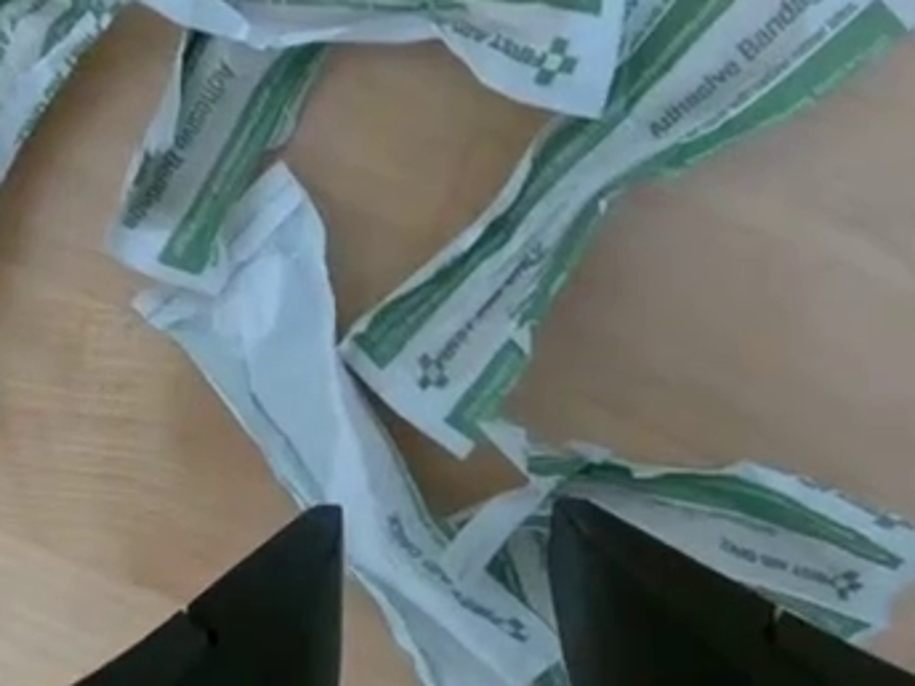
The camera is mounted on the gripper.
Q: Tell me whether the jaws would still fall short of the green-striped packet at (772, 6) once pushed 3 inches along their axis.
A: No
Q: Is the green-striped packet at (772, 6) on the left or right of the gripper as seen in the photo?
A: Right
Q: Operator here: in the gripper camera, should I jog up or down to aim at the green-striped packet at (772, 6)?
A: Up
